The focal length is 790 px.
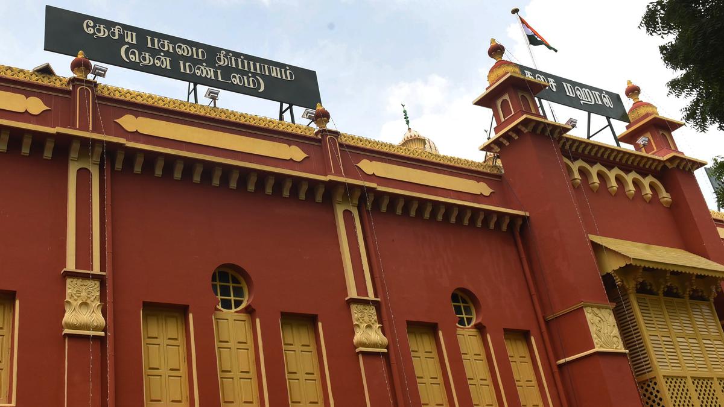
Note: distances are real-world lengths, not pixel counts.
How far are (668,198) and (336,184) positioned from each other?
9.85 meters

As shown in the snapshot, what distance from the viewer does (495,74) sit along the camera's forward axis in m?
19.2

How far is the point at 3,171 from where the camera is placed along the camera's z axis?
11750 millimetres

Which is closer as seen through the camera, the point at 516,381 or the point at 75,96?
the point at 75,96

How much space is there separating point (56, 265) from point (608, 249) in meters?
11.2

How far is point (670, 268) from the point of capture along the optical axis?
16859mm

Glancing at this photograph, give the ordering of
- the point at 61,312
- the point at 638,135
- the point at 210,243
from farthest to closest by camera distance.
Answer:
the point at 638,135 > the point at 210,243 > the point at 61,312

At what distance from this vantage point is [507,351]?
15.7 metres

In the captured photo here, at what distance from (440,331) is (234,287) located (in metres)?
4.17

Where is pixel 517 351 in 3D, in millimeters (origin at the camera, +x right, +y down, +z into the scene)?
(3174, 3032, 16047)

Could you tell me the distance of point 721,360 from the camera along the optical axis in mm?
17375

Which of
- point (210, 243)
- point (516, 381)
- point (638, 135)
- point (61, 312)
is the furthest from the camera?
point (638, 135)

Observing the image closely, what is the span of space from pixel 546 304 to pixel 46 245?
10109mm

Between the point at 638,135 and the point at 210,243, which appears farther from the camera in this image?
the point at 638,135

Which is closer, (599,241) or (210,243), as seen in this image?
(210,243)

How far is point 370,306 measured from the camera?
14133 mm

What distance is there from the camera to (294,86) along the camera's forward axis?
1738cm

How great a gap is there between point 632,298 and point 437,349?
4.74 metres

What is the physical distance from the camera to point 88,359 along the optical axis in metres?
10.7

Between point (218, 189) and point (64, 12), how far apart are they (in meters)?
4.58

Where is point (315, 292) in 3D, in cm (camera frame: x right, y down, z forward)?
(-81, 156, 1381)

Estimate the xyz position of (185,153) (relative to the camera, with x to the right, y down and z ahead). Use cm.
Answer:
(-298, -85, 1328)

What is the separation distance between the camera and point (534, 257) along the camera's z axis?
17.2m
